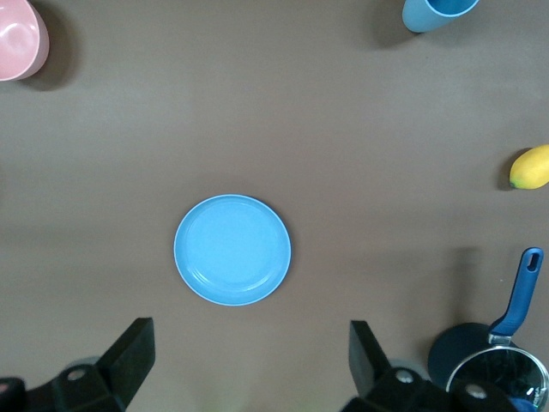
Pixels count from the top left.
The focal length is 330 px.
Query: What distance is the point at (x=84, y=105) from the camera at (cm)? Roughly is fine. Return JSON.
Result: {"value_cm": 54}
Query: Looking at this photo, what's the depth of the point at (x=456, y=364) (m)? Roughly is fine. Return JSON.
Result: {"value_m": 0.54}
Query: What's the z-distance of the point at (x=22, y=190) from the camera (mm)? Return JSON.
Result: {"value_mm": 571}
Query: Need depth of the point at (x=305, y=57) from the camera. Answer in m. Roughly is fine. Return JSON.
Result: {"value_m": 0.53}
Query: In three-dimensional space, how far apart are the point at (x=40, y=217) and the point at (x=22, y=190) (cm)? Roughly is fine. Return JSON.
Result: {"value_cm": 5}
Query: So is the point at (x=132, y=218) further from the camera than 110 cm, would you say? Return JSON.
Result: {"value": false}
